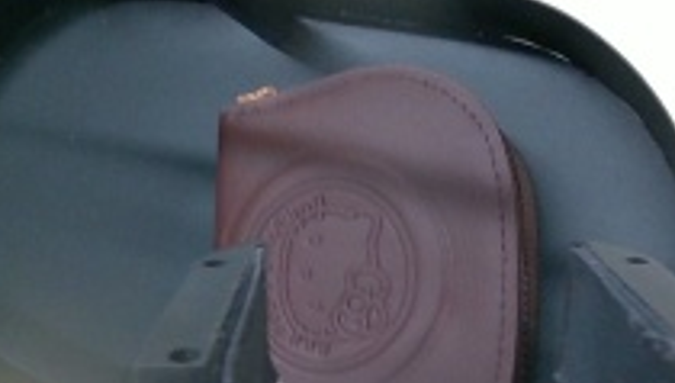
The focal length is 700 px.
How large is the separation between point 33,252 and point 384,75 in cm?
16.3

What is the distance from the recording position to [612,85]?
0.562 feet

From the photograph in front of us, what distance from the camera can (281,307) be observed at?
6.86 inches

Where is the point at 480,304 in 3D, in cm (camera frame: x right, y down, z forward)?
(3.2, 2.5, 15.3)

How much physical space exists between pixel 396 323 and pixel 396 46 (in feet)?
0.288

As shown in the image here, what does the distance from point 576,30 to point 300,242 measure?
82 mm

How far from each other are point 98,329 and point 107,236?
3.3 cm

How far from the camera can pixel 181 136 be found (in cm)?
24.2

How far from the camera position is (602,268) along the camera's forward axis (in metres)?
0.093

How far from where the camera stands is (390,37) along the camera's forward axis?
0.211 meters

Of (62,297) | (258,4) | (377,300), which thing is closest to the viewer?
(377,300)

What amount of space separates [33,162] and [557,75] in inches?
7.82

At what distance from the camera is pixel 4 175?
0.926 feet

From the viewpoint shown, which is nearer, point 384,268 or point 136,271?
point 384,268

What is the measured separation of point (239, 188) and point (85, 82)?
0.117 meters

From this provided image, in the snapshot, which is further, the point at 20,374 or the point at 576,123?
the point at 20,374

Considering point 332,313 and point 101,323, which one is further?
point 101,323

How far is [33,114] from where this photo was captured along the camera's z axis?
0.282 meters

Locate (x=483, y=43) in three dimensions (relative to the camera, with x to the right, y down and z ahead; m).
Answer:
(0.040, -0.040, 0.195)

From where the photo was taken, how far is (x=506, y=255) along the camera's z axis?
0.153m

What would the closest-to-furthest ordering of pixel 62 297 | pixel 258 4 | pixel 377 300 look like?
1. pixel 377 300
2. pixel 258 4
3. pixel 62 297

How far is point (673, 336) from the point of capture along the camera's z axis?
0.244 ft

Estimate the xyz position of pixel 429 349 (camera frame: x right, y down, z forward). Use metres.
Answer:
(0.021, 0.036, 0.157)
